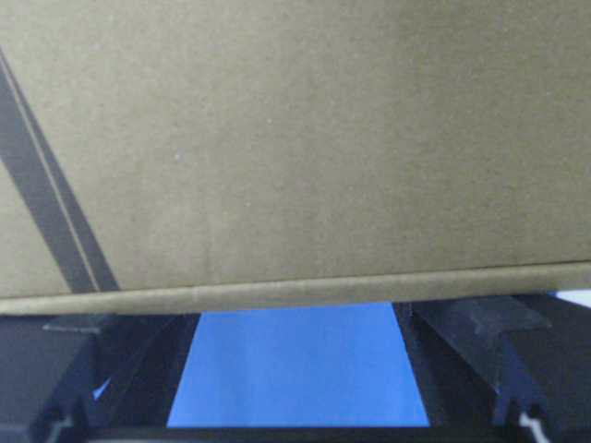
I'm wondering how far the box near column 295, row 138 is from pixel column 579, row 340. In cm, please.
5.1 centimeters
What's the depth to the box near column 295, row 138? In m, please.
0.091 meters
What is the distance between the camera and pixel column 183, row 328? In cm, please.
14.4 centimeters
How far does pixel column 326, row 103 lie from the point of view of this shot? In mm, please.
88 millimeters
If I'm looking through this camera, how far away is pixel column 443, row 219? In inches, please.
3.8 inches
